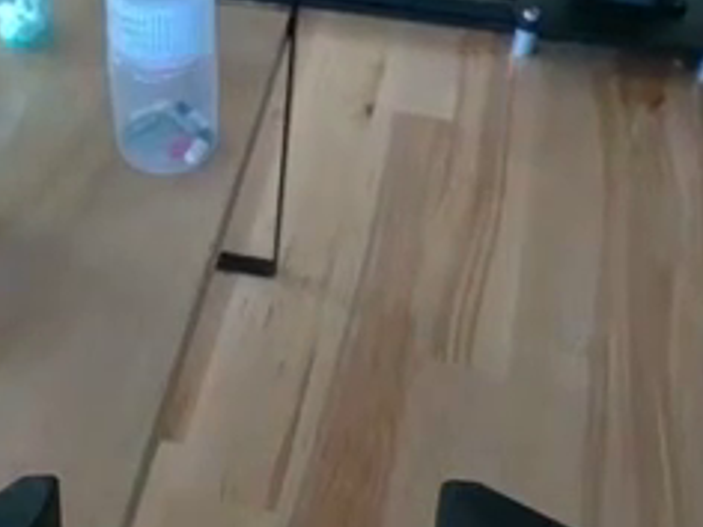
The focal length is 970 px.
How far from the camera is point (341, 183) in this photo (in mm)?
529

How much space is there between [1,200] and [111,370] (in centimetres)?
7.7

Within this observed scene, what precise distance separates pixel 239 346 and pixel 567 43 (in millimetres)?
291

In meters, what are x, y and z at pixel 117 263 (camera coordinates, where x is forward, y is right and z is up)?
(0.284, -0.070, 0.000)

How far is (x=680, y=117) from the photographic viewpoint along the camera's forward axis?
58.5cm

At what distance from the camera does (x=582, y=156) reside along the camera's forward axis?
0.558m

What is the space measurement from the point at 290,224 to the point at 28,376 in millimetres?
261

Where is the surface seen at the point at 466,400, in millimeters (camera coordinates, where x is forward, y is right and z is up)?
(442, 49, -62)

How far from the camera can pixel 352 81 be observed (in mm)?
585

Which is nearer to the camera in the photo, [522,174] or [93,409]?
[93,409]

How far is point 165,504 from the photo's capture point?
391 millimetres

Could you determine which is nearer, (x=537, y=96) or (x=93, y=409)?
(x=93, y=409)

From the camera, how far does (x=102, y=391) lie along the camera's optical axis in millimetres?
254

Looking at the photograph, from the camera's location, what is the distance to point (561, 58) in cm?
61.4

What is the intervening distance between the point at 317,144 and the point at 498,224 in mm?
108

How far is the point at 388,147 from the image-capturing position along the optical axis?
55.0 centimetres

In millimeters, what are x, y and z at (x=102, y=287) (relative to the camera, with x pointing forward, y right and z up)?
(278, -73, -7)

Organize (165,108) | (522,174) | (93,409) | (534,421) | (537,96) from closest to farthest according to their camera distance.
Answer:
(93,409)
(165,108)
(534,421)
(522,174)
(537,96)

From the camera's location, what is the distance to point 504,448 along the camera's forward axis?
0.427 m

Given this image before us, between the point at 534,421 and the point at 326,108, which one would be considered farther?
the point at 326,108

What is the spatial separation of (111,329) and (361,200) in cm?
26.6

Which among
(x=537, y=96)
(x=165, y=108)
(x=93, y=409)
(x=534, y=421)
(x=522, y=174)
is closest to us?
(x=93, y=409)

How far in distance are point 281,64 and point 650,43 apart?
31.5 cm
